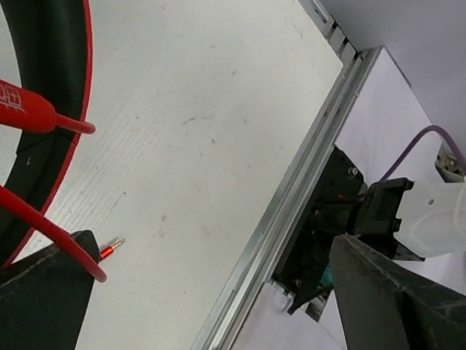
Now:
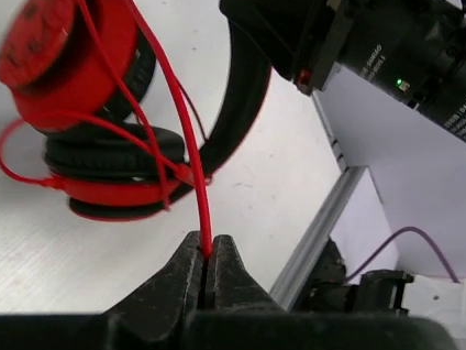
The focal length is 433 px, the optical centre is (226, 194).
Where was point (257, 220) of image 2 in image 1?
[228, 153]
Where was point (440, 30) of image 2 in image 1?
moved
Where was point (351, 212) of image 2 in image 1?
[365, 108]
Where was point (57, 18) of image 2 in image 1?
out of view
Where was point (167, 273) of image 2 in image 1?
on the gripper
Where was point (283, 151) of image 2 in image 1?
[252, 61]
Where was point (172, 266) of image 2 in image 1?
on the gripper
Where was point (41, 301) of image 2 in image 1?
out of view
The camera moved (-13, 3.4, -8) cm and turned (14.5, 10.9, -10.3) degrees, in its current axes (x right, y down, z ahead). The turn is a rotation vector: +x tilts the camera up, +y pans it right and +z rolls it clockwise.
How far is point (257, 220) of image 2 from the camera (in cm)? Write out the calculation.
Same point in image 1: (228, 153)
Lens distortion: small
Corrected for the turn = (228, 153) rotated by (-14.5, -10.9, 10.3) degrees = (142, 257)
Disparity in x = 142 - 257 = -115 px
Pixels from centre = 142 - 226 = -84 px
Depth = (focal length × move right - pixels from centre × move ahead) / disparity = (433 × (-13) - (-84) × (-8)) / (-115) = (-5629 - 672) / (-115) = -6301 / (-115) = 54.8 cm
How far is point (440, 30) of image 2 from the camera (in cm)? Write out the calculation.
Same point in image 1: it moved, so can't triangulate
Depth by eye ≈ 23.1 cm
